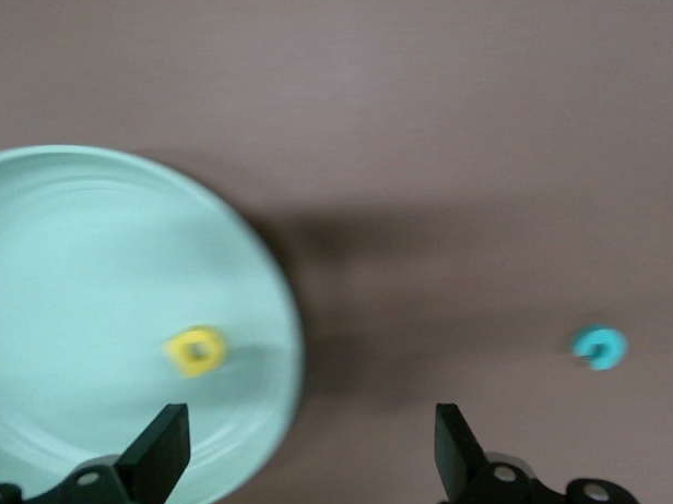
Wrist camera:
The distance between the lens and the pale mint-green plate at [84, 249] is 0.212 m.
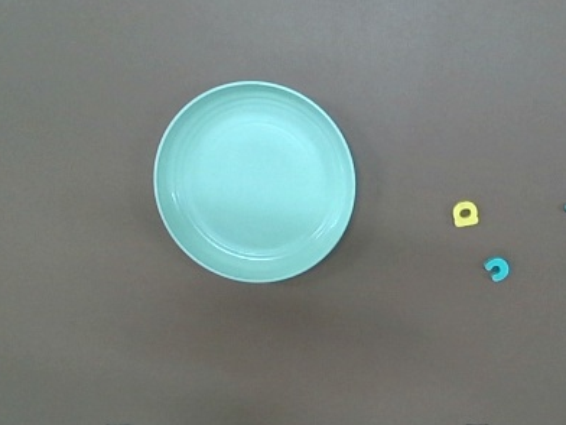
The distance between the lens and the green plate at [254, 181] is 0.572 m.
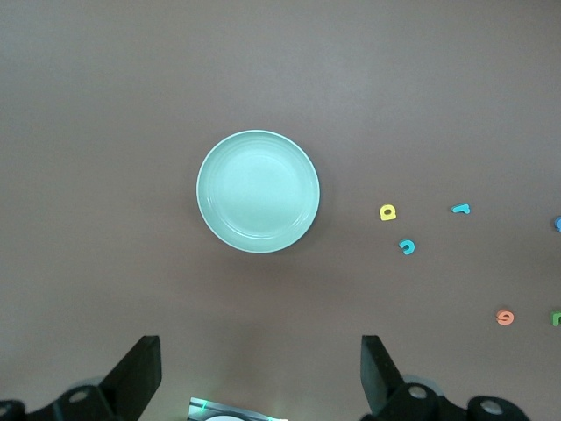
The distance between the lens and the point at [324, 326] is 0.614 m.
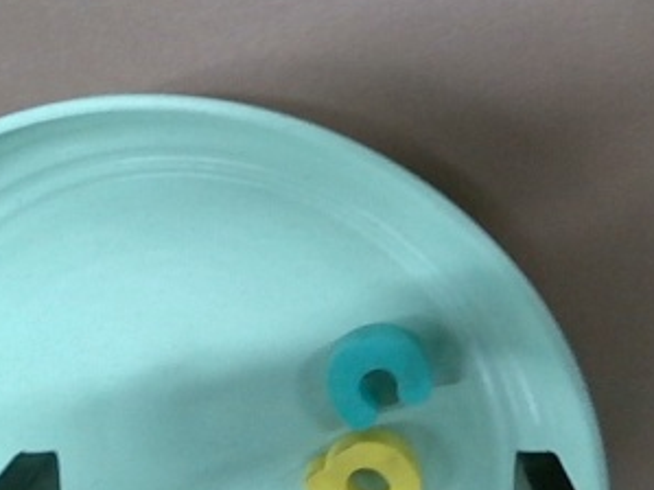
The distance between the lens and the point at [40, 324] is 0.210 m.
